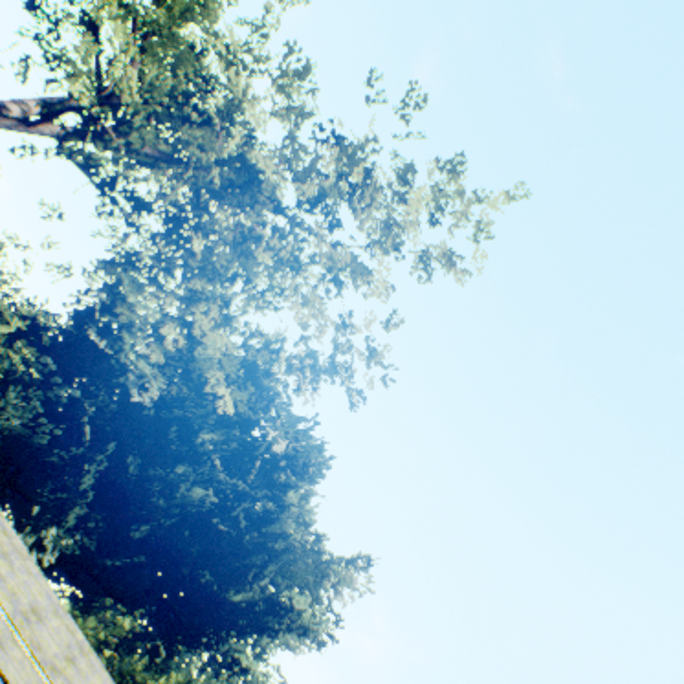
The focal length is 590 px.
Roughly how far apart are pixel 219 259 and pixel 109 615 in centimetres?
6316

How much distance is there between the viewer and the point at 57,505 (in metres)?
41.5

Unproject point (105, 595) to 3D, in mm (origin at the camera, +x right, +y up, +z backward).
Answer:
(-22305, -24008, -52405)

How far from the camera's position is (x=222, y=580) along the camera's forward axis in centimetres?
5087

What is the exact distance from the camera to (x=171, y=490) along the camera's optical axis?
4501 cm

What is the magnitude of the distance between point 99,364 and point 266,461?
15.5 m

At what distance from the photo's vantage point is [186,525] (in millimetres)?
46573

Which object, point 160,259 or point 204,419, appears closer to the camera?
point 160,259

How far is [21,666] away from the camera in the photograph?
51.7 ft

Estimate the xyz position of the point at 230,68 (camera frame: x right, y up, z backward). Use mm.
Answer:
(-3310, 7772, -18866)

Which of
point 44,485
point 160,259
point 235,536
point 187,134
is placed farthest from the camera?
point 235,536

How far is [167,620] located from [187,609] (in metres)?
5.25

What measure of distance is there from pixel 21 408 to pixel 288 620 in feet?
86.1

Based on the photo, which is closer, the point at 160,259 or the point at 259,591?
the point at 160,259

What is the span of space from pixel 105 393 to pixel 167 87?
34792 mm

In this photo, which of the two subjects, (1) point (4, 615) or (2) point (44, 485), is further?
(2) point (44, 485)

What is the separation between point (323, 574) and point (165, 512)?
14.3 metres

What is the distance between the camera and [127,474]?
158 ft

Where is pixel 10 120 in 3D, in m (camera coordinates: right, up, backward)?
(-8.05, 5.15, -15.44)

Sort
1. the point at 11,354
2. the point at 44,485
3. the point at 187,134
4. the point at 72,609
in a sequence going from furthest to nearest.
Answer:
the point at 72,609 > the point at 44,485 > the point at 11,354 > the point at 187,134

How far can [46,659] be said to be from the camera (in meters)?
17.7

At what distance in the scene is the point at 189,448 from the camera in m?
47.7

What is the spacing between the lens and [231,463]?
48.6m
